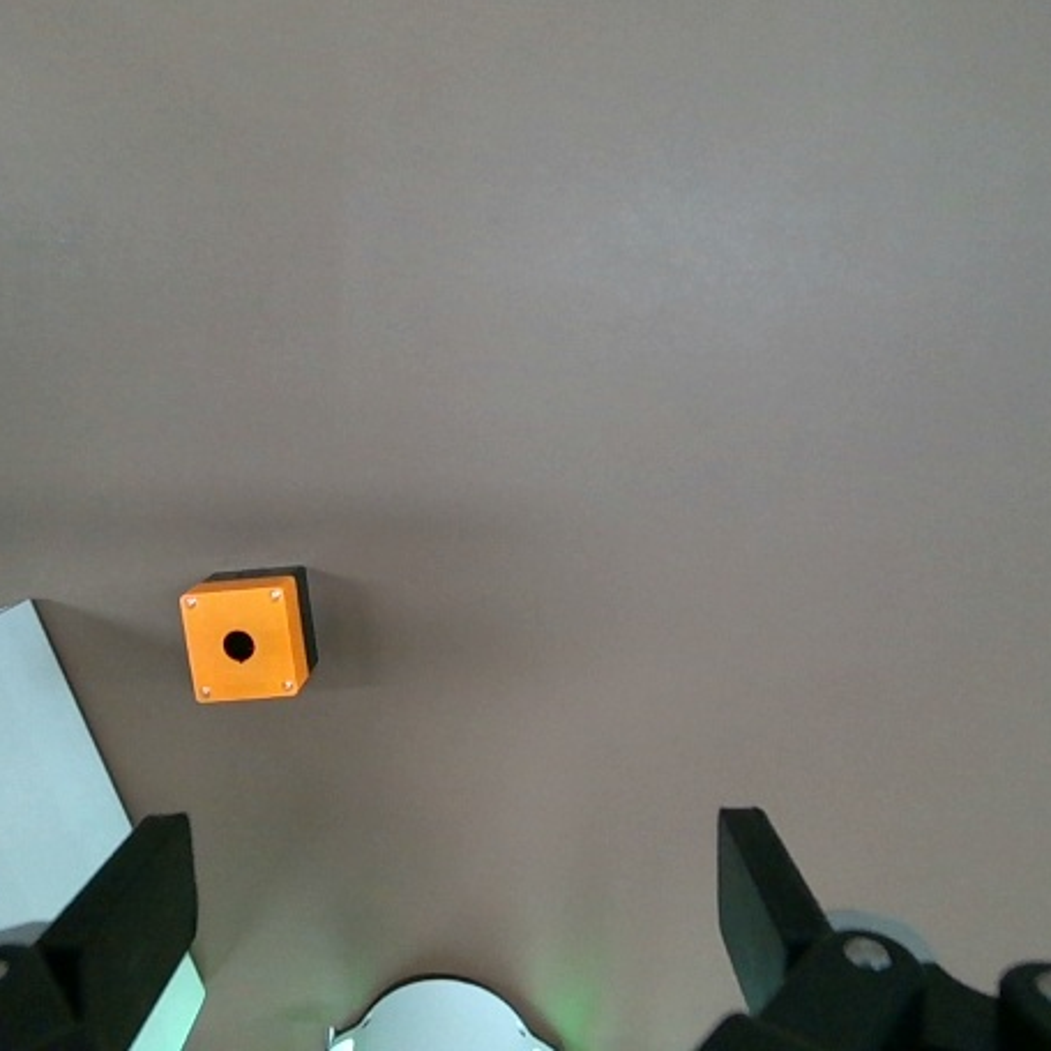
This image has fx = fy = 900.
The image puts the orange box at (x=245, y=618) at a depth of 60.1 centimetres.
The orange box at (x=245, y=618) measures 8.5 centimetres across.
